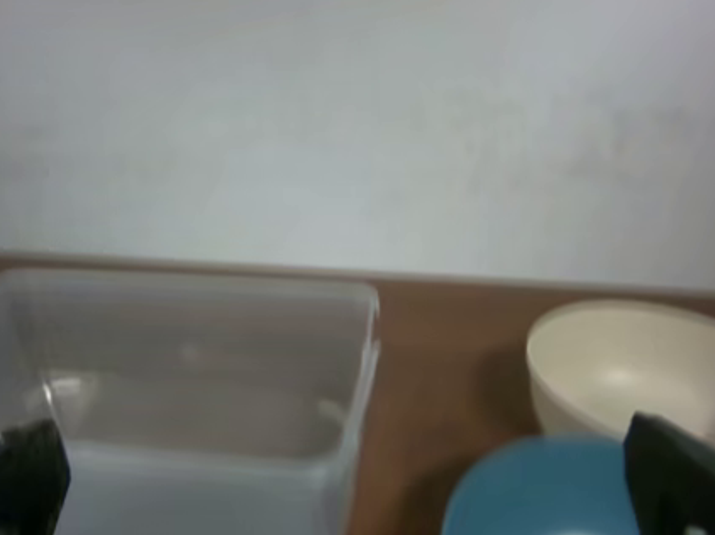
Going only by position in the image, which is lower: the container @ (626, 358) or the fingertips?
the fingertips
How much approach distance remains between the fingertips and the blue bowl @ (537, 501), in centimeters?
14.6
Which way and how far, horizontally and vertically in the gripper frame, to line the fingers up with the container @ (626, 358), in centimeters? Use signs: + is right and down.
(23.2, 19.0)
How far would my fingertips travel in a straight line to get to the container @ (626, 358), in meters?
0.417
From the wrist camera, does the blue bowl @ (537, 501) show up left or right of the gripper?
right
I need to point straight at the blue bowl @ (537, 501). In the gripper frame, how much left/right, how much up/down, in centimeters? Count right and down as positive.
(11.3, 18.3)
